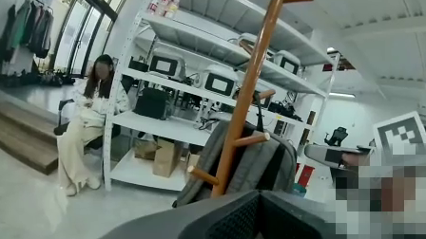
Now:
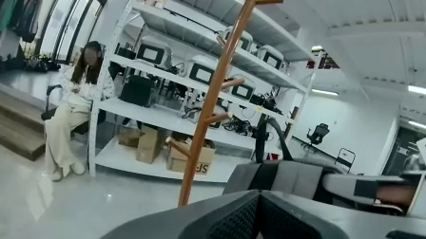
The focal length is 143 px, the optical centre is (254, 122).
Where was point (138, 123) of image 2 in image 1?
[154, 136]
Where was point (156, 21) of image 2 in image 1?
[167, 32]
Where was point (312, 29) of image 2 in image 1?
[325, 31]
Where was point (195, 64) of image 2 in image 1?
[210, 74]
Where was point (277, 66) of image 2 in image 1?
[294, 72]
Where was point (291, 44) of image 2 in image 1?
[307, 47]
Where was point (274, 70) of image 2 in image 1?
[291, 76]
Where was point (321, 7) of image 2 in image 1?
[333, 7]
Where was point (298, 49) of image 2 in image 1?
[314, 53]
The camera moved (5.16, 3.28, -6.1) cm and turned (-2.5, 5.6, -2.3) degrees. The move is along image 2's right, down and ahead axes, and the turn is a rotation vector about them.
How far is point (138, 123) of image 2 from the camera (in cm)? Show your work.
In image 1: (154, 136)
Lens distortion: too large to triangulate
Estimated depth ≈ 138.6 cm
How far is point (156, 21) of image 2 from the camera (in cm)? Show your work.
In image 1: (167, 32)
Lens distortion: too large to triangulate
Estimated depth ≈ 96.6 cm
